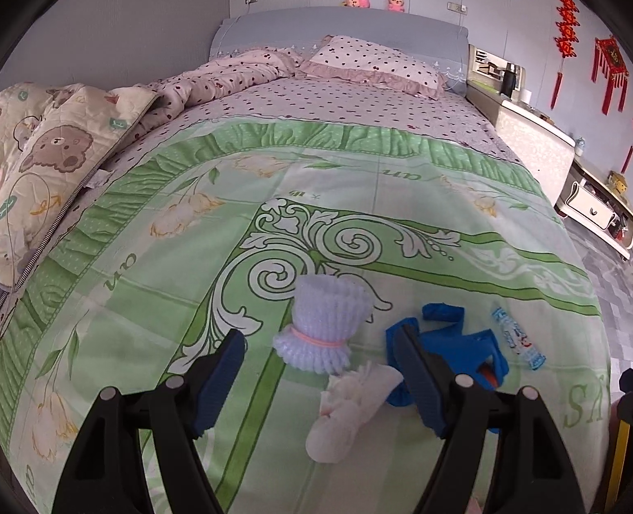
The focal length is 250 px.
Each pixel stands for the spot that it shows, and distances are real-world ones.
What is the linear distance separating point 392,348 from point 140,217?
38.9 cm

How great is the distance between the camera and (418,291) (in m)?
0.239

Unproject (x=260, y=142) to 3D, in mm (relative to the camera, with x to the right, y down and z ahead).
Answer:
(-119, -247, 493)

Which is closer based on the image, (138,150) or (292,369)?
(292,369)

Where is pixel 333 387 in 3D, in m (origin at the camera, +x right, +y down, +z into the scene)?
(0.012, 0.091, 0.159)

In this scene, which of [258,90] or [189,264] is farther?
[258,90]

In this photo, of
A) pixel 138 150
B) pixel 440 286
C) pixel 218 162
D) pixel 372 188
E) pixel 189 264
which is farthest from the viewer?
pixel 138 150

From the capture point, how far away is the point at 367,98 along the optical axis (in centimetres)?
90.1

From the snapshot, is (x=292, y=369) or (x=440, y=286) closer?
(x=292, y=369)

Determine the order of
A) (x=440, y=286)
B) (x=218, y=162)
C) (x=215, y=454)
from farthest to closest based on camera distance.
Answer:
1. (x=218, y=162)
2. (x=440, y=286)
3. (x=215, y=454)

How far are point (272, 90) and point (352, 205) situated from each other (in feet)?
2.898

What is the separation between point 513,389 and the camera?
15.5 cm

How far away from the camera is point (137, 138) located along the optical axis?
1.956ft

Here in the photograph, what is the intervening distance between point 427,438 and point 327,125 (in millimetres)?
632

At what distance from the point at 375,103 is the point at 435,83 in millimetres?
528

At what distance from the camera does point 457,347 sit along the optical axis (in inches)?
6.07

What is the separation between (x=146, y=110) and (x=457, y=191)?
2.974ft

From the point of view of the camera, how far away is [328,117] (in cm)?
63.3

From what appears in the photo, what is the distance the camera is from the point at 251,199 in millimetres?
345

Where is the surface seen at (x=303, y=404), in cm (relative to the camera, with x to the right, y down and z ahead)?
(-1.0, 11.2, 16.8)

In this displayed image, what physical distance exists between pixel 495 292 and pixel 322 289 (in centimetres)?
20.8

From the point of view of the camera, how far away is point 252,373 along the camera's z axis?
0.605 ft

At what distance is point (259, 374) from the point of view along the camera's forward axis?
184 mm
